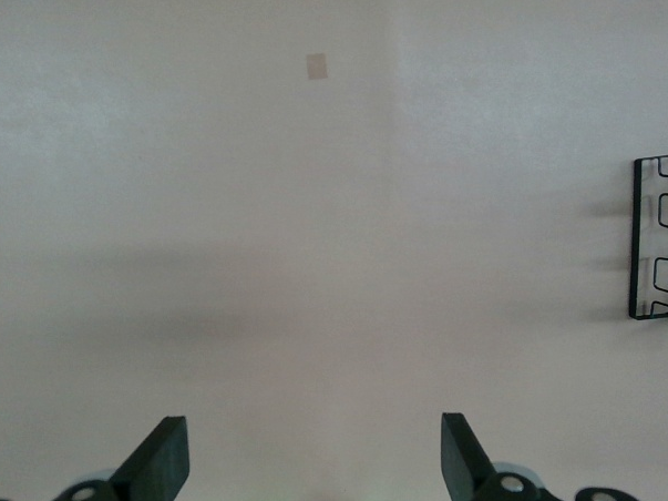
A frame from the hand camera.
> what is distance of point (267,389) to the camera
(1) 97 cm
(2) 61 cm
2
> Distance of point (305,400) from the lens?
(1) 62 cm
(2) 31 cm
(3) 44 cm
1
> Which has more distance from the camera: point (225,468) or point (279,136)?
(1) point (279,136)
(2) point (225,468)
2
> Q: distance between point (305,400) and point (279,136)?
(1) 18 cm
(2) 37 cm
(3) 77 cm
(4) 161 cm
2
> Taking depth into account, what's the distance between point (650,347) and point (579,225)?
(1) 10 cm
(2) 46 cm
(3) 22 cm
3
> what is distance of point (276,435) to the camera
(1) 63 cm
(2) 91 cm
1
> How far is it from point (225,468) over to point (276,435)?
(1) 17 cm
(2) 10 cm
2
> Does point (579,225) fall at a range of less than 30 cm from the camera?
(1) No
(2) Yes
1
